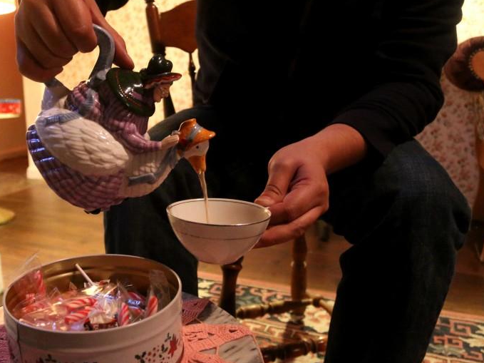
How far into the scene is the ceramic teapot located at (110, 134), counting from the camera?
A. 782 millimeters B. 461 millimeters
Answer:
A
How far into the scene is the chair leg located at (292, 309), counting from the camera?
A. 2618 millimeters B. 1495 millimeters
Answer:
B
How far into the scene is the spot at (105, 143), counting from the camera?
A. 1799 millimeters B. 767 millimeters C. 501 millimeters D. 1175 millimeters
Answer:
B
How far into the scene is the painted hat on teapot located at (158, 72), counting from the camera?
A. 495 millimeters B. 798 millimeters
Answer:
B
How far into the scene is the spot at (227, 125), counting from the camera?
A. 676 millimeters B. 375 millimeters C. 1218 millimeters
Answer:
C
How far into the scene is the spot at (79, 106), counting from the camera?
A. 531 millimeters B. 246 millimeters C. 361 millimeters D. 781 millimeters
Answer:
D
